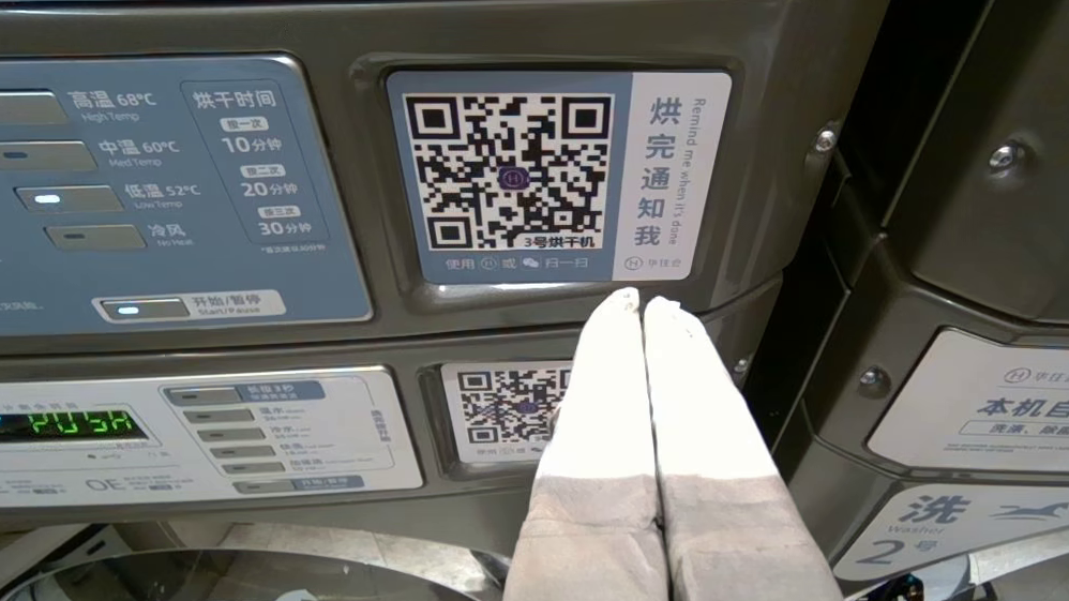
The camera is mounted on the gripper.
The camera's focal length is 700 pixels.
### Teleop here, how wide is the QR label @ (507, 147) so I can set the jaws?
approximately 2.6 inches

